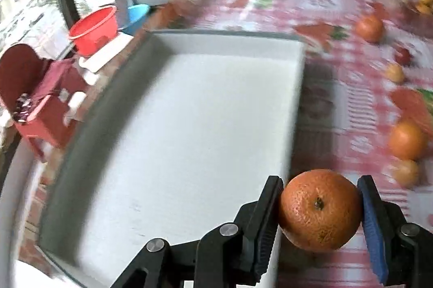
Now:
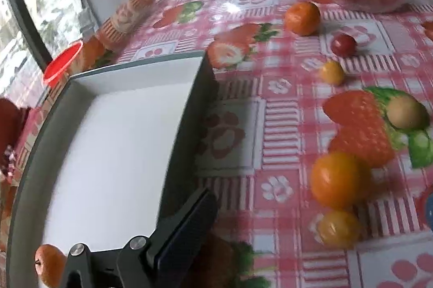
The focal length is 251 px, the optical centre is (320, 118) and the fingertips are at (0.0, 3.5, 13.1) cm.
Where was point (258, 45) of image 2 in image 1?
[333, 42]
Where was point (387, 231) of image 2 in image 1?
[432, 182]
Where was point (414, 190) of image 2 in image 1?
out of view
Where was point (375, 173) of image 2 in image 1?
[429, 143]
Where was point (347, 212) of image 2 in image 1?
[415, 164]
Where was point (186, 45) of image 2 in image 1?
[267, 29]
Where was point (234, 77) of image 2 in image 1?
[318, 63]
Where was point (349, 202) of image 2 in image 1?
[415, 158]
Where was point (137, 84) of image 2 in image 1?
[229, 51]
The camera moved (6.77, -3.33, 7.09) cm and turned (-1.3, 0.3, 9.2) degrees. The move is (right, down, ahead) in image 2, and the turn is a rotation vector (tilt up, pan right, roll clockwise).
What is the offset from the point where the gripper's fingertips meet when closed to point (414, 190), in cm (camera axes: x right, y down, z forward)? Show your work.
In image 1: out of view, so can't triangulate
Depth ~ 15.6 cm
Right of the camera ~ 6.3 cm
Down from the camera ~ 4.9 cm
Offset = (right, down, depth) - fingertips = (6.3, 4.9, 15.6) - (0.0, 3.5, 13.1) = (6.3, 1.4, 2.5) cm
Is that point where the fingertips would close? no
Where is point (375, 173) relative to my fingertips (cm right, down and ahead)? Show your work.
In image 1: (429, 143)
Lens distortion: small
Corrected for the turn = (429, 143) rotated by (1.3, -0.3, -9.2) degrees = (429, 120)
Parallax in x = 429 - 375 = 54 px
Pixels from centre = 429 - 320 = 109 px
Depth = (focal length * move right - pixels from centre * move ahead) / parallax = (251 * 6.77 - 109 * 7.09) / 54 = (1699.27 - 772.81) / 54 = 926.46 / 54 = 17.2 cm
Right of the camera ~ 3.9 cm
Down from the camera ~ 3.9 cm
Offset = (right, down, depth) - fingertips = (3.9, 3.9, 17.2) - (0.0, 3.5, 13.1) = (3.9, 0.4, 4.1) cm
Is that point where the fingertips would close? no
